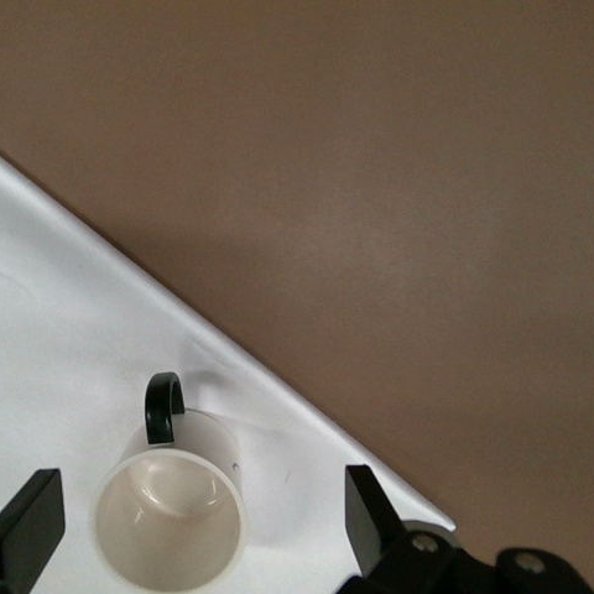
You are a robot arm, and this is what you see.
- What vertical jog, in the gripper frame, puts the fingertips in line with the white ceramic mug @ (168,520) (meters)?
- The TCP, moving up or down in the gripper's own frame to center on the white ceramic mug @ (168,520), needs to go 0.130 meters down.
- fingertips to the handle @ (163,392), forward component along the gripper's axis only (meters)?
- Along where the gripper points, the separation between its tips and the handle @ (163,392) is 0.132 meters.
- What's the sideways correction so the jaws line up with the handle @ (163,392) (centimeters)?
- The horizontal offset in the image from the tool tip to the handle @ (163,392) is 3.3 centimeters left.
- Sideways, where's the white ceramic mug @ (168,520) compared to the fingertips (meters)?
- I need to move sideways to line up with the white ceramic mug @ (168,520), and the move is 0.039 meters left.
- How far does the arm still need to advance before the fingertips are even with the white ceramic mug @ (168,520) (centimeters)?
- For the fingertips to be even with the white ceramic mug @ (168,520), the arm must advance 18.3 centimeters.
